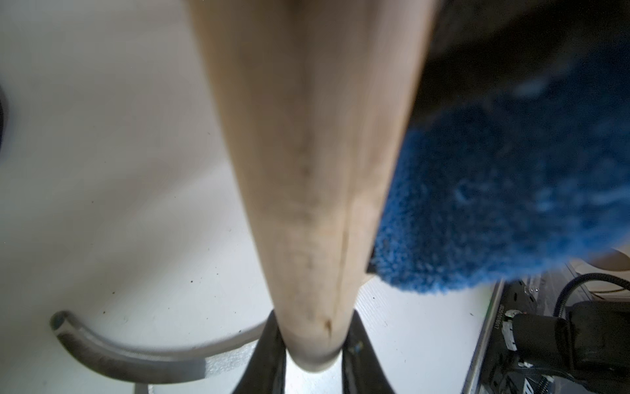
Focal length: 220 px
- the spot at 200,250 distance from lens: 197 mm
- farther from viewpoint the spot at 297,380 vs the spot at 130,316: the spot at 130,316
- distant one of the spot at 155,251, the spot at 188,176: the spot at 188,176
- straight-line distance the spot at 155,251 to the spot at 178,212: 35 mm
